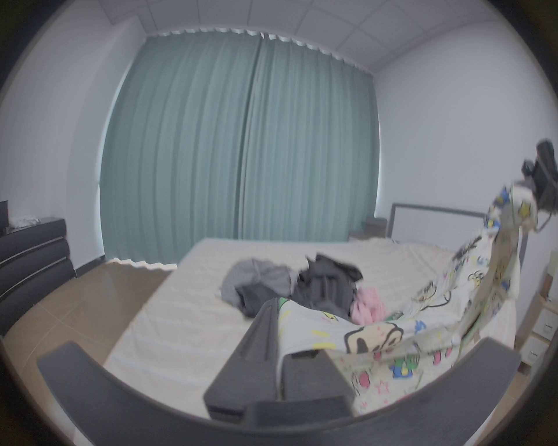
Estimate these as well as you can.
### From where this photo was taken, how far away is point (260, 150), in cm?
134.9 cm.

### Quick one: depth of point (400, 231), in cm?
140.1 cm.

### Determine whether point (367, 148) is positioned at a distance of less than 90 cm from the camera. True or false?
False.

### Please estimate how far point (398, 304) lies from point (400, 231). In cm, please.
134.8 cm.

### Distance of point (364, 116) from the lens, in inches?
61.8 in.

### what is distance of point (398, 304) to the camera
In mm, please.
436 mm.

